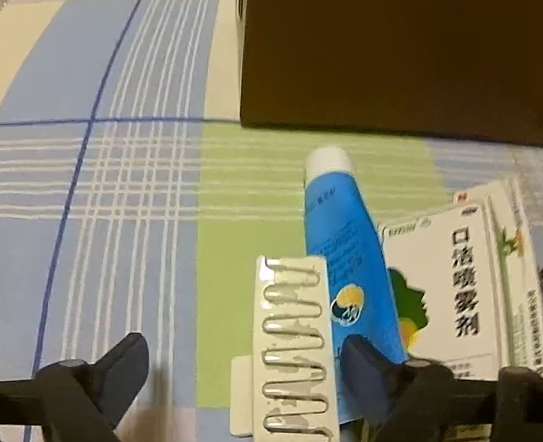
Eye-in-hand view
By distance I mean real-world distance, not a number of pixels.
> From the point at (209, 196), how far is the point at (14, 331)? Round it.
approx. 12 centimeters
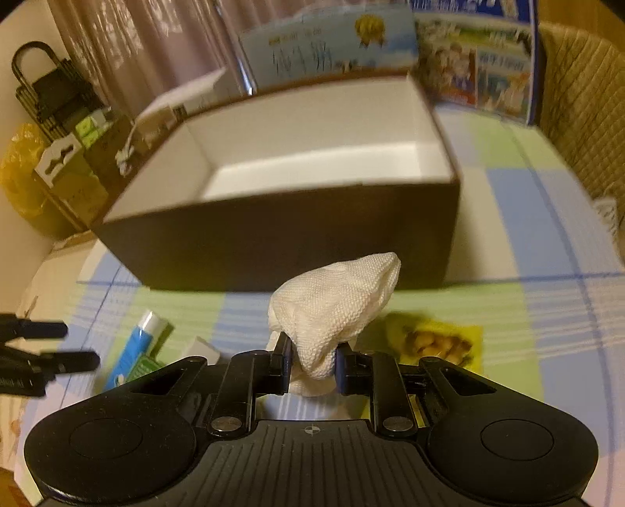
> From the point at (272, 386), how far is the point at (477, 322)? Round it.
approx. 19 centimeters
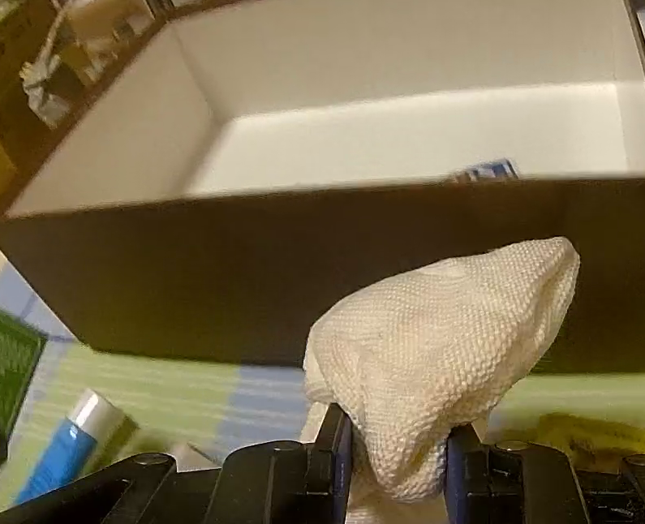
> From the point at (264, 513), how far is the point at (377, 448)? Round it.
approx. 5 centimeters
